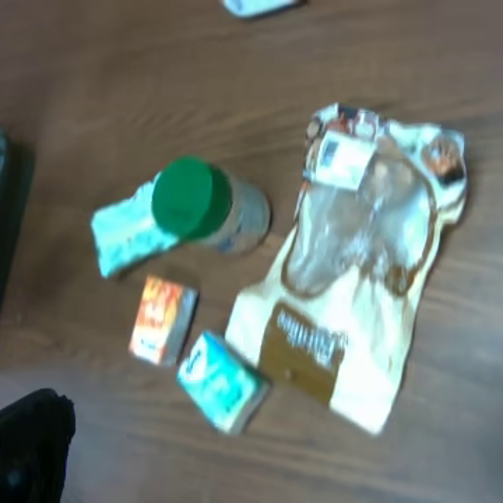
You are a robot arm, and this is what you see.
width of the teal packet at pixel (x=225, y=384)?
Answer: Best guess: 7.5cm.
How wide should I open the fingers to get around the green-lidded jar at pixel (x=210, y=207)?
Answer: Somewhere near 6.0cm.
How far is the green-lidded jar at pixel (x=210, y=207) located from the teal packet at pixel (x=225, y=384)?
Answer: 14.7cm or so.
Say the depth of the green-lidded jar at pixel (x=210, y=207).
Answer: It's about 34.4cm away.
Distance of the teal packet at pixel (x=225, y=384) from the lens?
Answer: Roughly 37.5cm.
